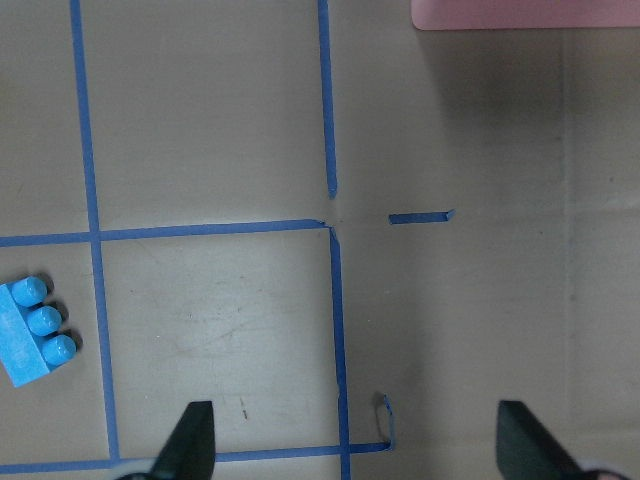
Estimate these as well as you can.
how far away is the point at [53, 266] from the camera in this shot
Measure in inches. 18.4
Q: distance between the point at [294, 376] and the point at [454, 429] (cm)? 17.9
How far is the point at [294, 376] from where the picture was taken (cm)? 48.2
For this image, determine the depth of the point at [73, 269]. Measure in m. 0.468
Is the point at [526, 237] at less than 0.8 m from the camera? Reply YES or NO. YES
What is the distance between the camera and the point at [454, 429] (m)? 0.491
